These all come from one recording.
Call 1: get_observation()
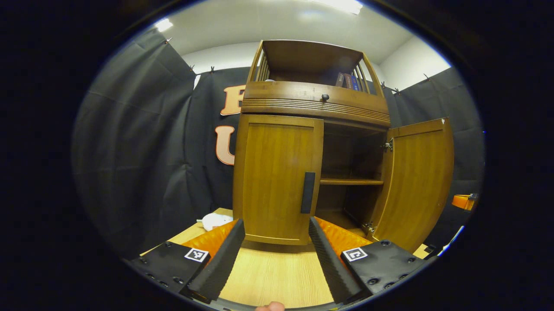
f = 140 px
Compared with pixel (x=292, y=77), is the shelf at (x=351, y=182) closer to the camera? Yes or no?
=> yes
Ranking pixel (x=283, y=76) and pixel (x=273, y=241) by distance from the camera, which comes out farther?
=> Pixel (x=283, y=76), by depth.
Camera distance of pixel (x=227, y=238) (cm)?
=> Close to 10 cm.
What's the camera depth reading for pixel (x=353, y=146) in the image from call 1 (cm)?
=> Pixel (x=353, y=146) in the image from call 1 sits about 74 cm away.
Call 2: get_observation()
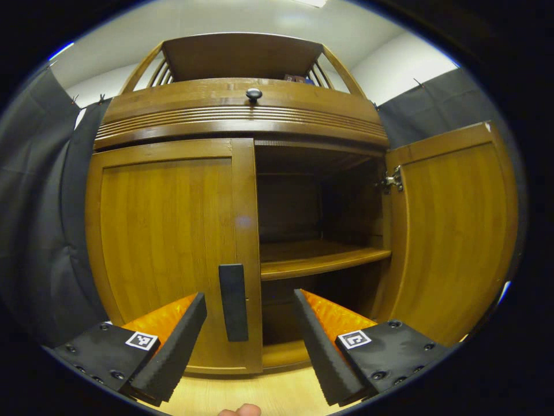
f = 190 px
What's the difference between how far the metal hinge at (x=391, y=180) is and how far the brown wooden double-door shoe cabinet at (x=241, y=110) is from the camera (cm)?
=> It's 5 cm farther away.
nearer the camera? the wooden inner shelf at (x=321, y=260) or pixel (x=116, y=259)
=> That would be pixel (x=116, y=259).
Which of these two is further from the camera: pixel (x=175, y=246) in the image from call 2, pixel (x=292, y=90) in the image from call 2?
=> I'd go with pixel (x=292, y=90) in the image from call 2.
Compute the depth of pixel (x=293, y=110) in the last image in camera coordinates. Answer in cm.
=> Maybe 27 cm.
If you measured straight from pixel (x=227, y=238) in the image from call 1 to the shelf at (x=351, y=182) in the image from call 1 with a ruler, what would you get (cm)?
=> approx 44 cm
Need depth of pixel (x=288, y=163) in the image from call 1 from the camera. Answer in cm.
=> It's about 43 cm away.
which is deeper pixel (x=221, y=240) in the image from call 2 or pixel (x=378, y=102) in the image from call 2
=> Pixel (x=378, y=102) in the image from call 2 is more distant.
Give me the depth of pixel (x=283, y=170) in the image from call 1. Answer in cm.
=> 43 cm, roughly.
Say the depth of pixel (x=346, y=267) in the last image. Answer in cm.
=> Pixel (x=346, y=267) in the last image sits about 29 cm away.
